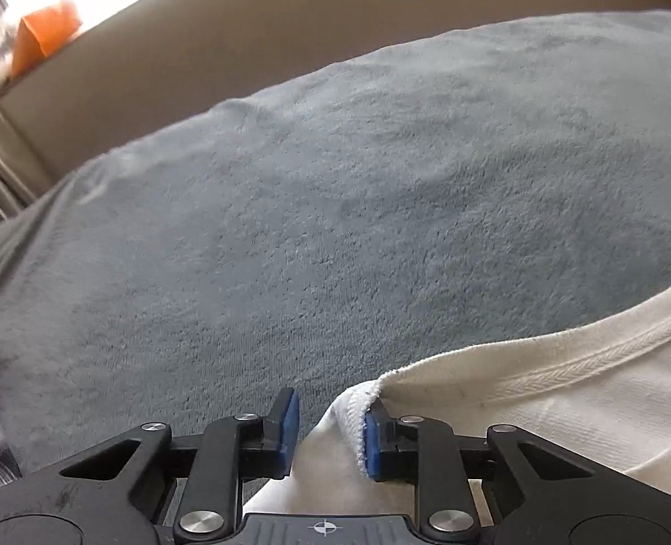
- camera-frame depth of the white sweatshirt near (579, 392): 14.5 centimeters
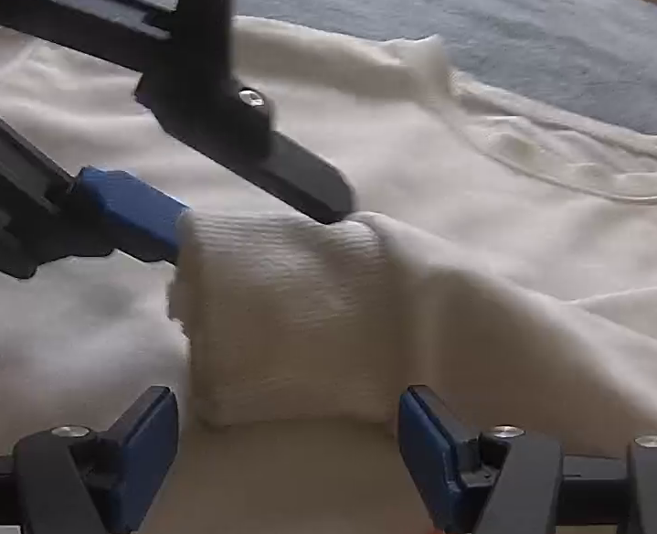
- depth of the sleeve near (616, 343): 19.5 centimeters
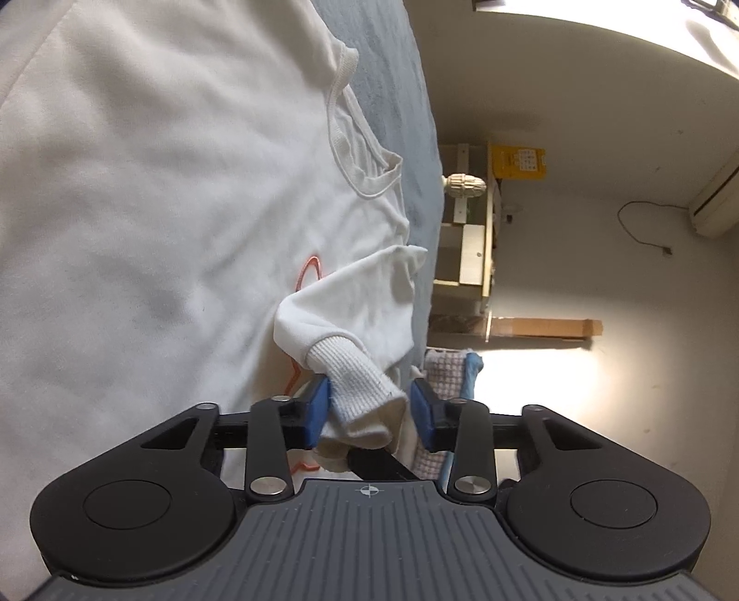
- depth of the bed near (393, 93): 39.1 centimeters
